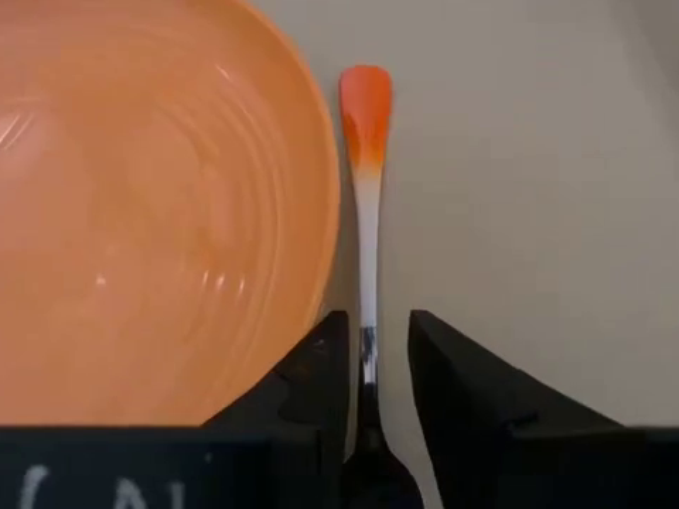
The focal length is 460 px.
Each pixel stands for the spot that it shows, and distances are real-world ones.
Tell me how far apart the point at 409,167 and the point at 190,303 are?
0.264ft

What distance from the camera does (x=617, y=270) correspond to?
0.414 feet

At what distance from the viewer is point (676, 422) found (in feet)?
0.349

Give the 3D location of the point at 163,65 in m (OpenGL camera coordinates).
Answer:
(-0.062, 0.066, -0.160)

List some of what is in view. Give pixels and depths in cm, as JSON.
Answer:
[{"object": "fork", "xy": [365, 212], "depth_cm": 13.6}, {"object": "tray floor", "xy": [559, 212], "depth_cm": 13.6}]

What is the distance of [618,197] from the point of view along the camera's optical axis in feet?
0.452

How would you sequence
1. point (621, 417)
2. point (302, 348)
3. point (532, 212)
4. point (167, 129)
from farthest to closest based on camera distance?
point (167, 129) → point (532, 212) → point (621, 417) → point (302, 348)

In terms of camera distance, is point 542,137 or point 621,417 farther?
point 542,137

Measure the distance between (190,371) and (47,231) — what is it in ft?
0.238

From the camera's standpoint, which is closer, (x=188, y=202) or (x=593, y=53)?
(x=188, y=202)

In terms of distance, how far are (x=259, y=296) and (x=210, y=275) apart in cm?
1.9

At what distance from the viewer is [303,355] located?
80 millimetres

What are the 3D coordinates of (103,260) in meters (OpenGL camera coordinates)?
(-0.074, -0.002, -0.143)

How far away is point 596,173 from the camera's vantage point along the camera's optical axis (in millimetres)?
143

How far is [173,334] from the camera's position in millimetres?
130

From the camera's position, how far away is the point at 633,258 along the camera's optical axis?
12.8 centimetres

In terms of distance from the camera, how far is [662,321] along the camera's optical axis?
0.118 metres

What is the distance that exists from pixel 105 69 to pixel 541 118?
15.5cm
